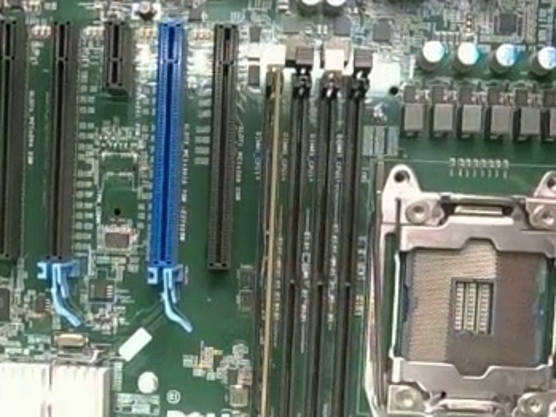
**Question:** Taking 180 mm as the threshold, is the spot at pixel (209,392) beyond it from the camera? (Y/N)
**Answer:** Y

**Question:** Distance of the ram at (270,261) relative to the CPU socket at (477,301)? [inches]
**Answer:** about 3.1 in

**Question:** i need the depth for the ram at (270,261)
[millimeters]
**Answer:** about 228 mm

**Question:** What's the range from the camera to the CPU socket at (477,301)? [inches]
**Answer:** about 9.3 in

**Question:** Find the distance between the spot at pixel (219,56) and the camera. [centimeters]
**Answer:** about 23.1 cm

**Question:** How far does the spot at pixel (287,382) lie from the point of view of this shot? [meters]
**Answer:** about 0.232 m

